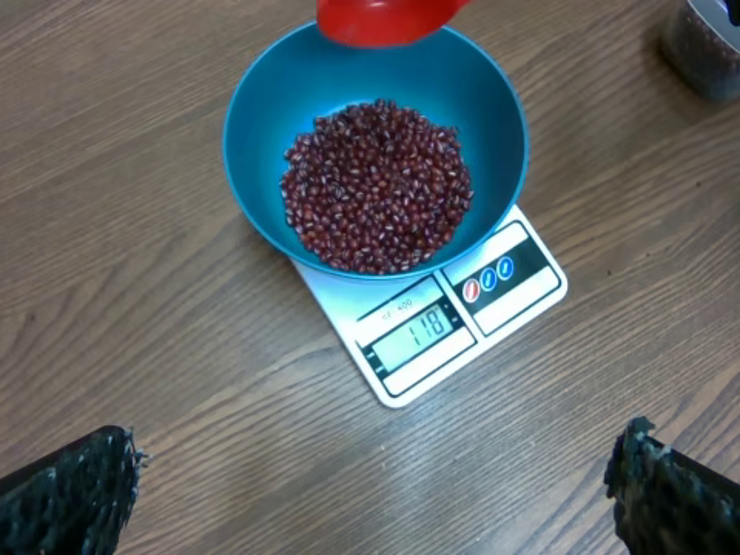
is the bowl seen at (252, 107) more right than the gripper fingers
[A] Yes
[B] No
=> B
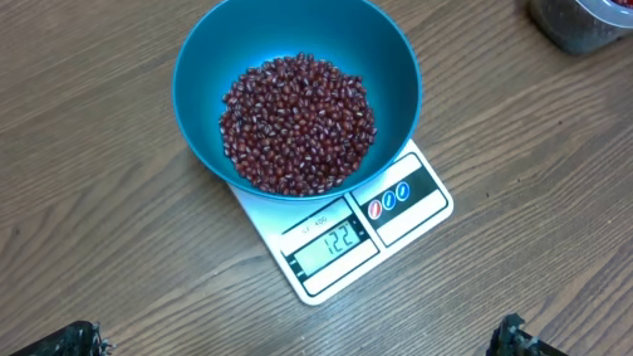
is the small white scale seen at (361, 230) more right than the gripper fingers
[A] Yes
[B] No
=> A
